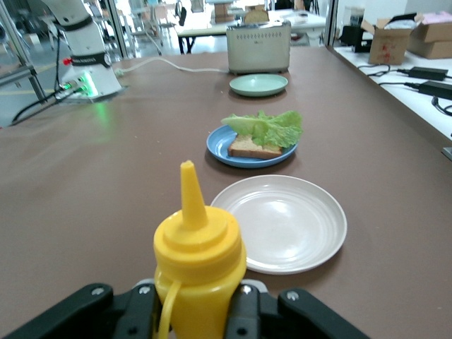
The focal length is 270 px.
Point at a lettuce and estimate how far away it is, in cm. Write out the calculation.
Location: (281, 131)
Edge pixels: (231, 128), (301, 129)
Size in pixels = √((301 - 231)² + (129 - 128)²) = 70 px
Physical size ≈ 14.8 cm
Distance = focal length × physical size / size in pixels = 270 × 14.8 / 70 = 57.1 cm
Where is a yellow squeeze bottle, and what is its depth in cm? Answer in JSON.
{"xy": [200, 251], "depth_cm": 10.2}
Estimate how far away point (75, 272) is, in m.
0.37
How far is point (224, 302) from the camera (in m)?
0.10
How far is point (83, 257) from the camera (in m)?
0.39
